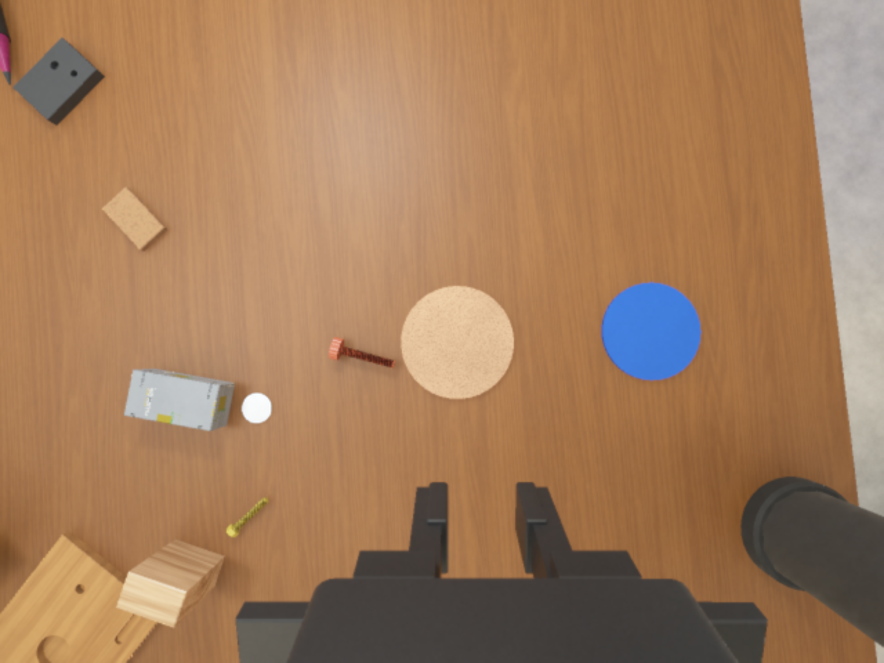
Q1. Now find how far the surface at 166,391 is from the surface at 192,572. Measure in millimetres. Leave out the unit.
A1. 146

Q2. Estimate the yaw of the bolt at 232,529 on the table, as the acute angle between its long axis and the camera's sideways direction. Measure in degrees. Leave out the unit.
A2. 43

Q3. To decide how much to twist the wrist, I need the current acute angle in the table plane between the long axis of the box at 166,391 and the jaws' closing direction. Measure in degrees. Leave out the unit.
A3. 10

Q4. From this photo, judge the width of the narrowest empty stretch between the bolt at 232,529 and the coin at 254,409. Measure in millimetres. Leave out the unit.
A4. 64

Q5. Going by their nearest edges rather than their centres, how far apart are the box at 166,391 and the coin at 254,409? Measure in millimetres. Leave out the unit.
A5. 11

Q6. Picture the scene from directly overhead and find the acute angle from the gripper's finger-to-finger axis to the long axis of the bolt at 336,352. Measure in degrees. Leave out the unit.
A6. 16

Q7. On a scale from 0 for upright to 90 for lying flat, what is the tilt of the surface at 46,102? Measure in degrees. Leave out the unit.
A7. 90

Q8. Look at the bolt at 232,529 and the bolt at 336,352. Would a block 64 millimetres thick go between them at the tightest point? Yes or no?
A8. yes

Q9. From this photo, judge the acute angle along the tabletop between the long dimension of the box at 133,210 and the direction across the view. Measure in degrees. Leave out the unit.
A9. 46

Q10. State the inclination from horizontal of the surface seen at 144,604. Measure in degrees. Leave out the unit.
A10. 0

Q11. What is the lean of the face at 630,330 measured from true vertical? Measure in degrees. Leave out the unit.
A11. 90

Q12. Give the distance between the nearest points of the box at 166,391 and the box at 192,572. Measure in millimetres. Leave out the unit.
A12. 105

